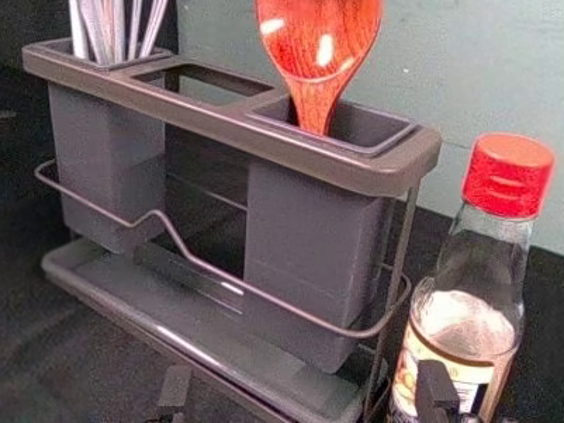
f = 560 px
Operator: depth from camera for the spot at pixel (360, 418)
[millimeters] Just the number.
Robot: 298
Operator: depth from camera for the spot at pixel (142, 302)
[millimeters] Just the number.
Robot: 356
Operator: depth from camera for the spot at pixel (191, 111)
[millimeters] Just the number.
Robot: 245
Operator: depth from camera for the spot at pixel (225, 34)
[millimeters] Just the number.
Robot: 913
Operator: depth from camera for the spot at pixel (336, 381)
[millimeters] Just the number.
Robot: 310
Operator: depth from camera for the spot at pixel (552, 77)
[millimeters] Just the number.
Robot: 682
